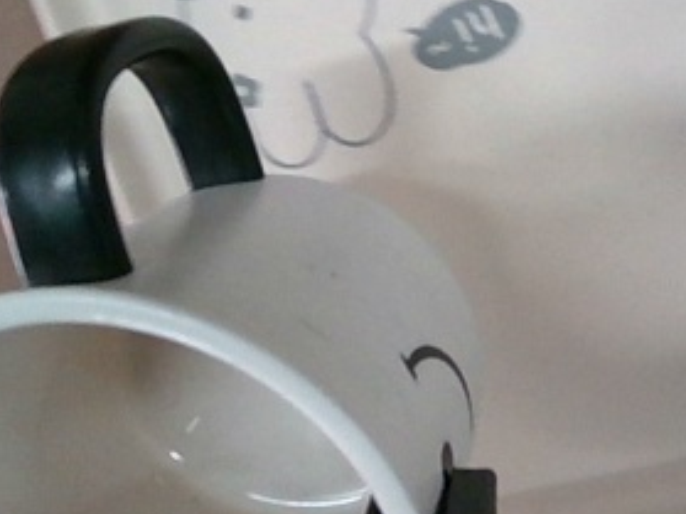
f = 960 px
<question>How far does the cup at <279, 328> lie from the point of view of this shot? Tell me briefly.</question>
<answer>I'd estimate 13.3 centimetres.</answer>
